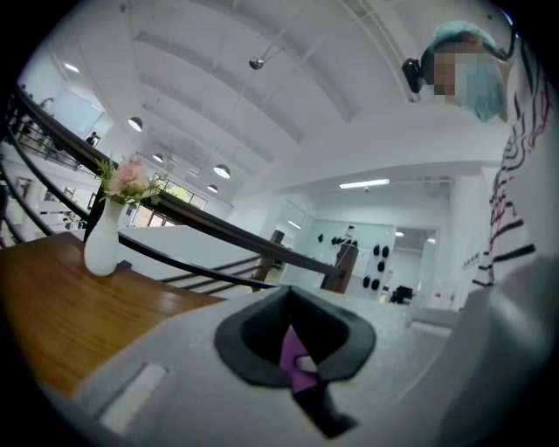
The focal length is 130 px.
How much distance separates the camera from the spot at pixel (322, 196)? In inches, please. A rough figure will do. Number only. 188
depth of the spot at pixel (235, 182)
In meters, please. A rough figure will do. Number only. 5.54
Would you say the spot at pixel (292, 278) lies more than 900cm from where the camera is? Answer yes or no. No
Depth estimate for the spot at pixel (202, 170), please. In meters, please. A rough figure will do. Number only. 5.09
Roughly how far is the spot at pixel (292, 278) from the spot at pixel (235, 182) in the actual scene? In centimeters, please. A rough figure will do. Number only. 458
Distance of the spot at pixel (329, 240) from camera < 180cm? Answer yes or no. No
